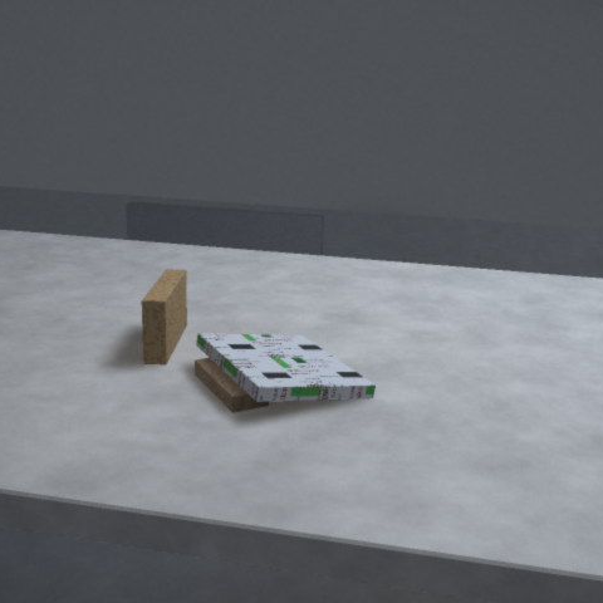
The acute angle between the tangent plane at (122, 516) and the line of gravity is 2 deg.
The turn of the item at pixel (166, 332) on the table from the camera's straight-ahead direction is 1 deg.
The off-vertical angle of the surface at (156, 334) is 0 deg.
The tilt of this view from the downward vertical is 73 deg.
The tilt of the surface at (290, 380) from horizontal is 9 deg.
